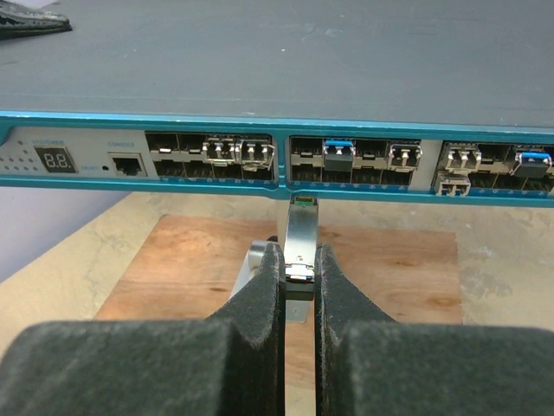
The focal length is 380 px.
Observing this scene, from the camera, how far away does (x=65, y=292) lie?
21.39 inches

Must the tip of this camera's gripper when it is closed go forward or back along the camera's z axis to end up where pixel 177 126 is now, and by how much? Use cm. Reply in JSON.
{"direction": "forward", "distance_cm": 2.0}

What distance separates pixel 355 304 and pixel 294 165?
0.10 meters

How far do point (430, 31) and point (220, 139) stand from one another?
17.7 centimetres

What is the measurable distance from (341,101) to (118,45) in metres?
0.15

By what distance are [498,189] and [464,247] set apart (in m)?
0.33

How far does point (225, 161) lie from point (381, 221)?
397 mm

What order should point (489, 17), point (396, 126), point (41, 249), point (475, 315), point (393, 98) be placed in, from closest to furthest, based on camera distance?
point (396, 126) < point (393, 98) < point (489, 17) < point (475, 315) < point (41, 249)

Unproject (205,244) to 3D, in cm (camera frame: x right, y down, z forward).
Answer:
(-10.0, 5.2, 54.4)

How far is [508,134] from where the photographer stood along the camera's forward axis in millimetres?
149

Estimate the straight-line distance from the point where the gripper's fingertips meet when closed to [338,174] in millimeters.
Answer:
56

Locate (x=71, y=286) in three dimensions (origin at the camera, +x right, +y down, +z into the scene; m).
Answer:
(-0.290, 0.111, 0.550)

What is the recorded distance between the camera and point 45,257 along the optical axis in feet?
1.99

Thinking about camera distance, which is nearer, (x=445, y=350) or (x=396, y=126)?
(x=445, y=350)

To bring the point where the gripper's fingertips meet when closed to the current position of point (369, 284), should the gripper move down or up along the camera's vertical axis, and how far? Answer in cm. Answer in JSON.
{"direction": "down", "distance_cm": 6.4}

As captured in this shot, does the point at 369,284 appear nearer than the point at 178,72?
No

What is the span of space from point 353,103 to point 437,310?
31.4cm

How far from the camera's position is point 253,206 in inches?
23.62

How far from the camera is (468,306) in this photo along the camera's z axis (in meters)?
0.41

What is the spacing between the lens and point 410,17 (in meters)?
0.27

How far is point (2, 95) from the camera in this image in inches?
7.50

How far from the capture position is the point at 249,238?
1.765 feet

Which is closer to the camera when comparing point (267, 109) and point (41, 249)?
point (267, 109)

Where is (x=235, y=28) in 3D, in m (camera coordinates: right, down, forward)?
(-0.028, -0.124, 0.263)

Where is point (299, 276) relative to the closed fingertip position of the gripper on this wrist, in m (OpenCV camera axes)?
(-0.002, -0.007, -0.029)

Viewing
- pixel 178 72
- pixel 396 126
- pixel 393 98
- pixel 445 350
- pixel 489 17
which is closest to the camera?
pixel 445 350

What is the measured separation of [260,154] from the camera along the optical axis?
0.554 ft
